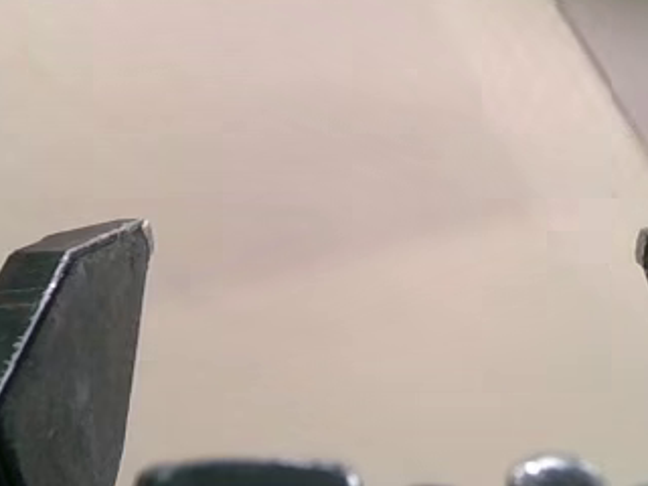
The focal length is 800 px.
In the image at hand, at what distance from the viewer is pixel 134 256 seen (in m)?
0.10

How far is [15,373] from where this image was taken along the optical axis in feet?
0.21

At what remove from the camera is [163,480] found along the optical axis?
54 millimetres

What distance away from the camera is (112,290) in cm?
8.8

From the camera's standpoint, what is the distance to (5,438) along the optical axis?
2.38 inches

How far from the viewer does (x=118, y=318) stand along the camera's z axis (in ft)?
0.30

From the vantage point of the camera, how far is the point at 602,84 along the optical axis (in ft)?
0.88
